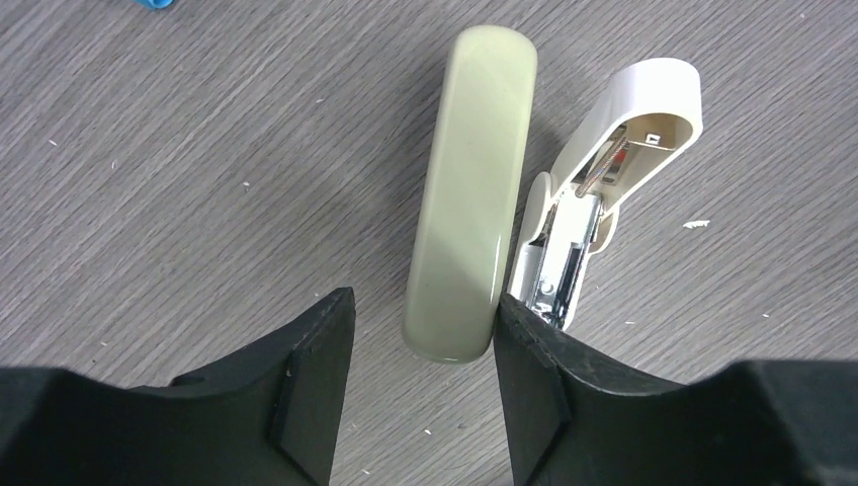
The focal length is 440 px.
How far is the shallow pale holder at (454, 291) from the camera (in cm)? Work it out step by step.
True size ≈ 2.7 cm
Edge pixels: (425, 186), (515, 202)
Size in pixels = √((515 − 425)² + (202 − 186)²) = 91 px
Depth = focal length × true size ÷ size in pixels = 440 × 2.7 ÷ 91 = 13.1 cm
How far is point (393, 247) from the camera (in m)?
0.178
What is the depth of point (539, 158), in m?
0.171
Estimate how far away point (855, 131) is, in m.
0.168
